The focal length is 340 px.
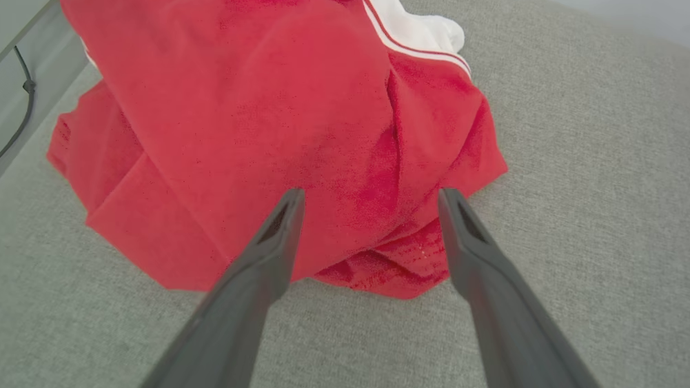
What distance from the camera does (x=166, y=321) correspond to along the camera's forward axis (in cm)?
16.4

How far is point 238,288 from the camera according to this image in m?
0.073

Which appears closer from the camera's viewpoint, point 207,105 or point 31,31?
point 207,105

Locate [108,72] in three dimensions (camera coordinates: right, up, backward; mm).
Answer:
(-102, 53, -146)

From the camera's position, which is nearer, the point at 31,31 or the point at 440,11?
the point at 440,11

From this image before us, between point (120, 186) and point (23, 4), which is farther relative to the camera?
point (23, 4)

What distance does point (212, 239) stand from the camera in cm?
14.0

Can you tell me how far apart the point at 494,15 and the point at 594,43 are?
0.070 m

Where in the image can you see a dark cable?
[29, 106]

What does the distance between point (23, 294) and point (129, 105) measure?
0.385ft

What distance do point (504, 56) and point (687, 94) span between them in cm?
12.0

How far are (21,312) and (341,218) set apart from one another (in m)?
0.168

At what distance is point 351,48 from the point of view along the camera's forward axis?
0.145 m

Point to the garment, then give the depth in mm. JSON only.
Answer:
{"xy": [258, 96], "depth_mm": 141}

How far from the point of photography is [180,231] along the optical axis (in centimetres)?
14.5

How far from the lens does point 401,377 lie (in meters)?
0.149

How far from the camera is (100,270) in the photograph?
175 mm

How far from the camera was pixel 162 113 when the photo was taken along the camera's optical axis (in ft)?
0.458

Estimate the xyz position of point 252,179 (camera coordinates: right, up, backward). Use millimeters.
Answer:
(-37, 6, -137)
